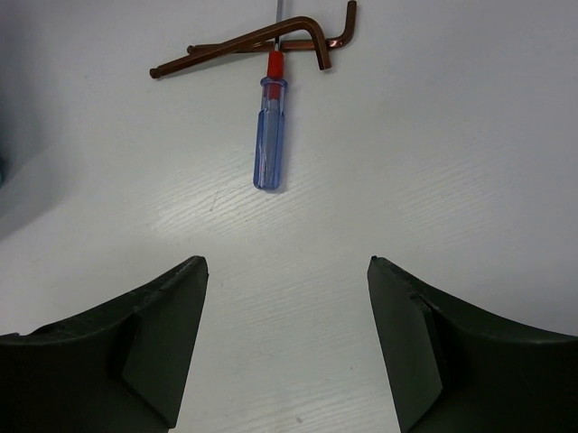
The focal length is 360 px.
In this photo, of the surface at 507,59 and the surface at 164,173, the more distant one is the surface at 164,173.
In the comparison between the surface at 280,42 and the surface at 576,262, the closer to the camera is the surface at 576,262.
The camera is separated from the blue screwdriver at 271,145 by 29.8 centimetres.
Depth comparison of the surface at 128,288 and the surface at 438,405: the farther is the surface at 128,288.
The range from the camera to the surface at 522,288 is 25.4 centimetres.
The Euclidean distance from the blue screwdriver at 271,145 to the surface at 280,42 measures 9.6 centimetres.
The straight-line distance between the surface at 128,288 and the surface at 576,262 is 37.2 centimetres.
